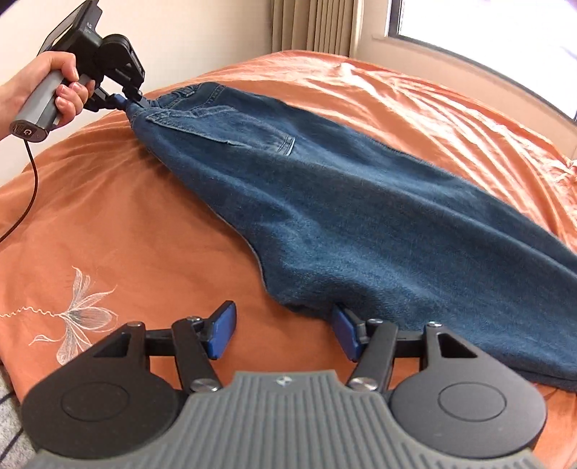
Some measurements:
What depth does the camera see pixel (101, 207) at? -> 22.5 cm.
What depth does the camera see pixel (474, 97) at? -> 105.5 cm.
What depth does the camera see pixel (155, 260) at? -> 19.1 cm.
What depth does the camera see pixel (426, 125) at? -> 42.0 cm.
What depth does the camera see pixel (296, 166) at? -> 22.1 cm.
What depth does the camera see pixel (407, 222) at? -> 19.2 cm.
Compute the norm of the vector from pixel (474, 97) to pixel (155, 260). -> 164.4 cm.
